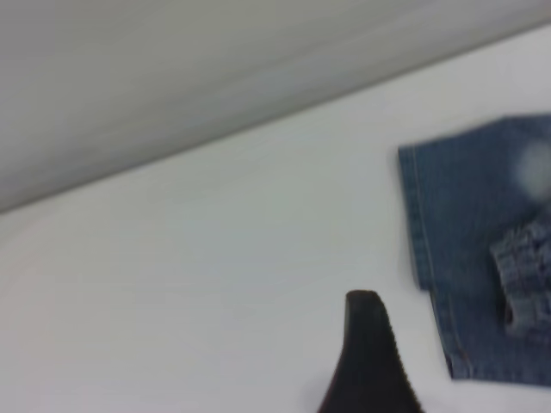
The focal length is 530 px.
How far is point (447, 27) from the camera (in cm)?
69.3
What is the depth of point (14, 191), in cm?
71.5
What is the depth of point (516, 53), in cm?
67.2
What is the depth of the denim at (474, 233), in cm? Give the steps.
Physical span ≈ 28.0 cm
Endpoints: (474, 129), (474, 379)
Span in the image = 379 - 129 = 250 px
Depth = focal length · physical span / span in the image = 530 · 28.0 / 250 = 59.4 cm
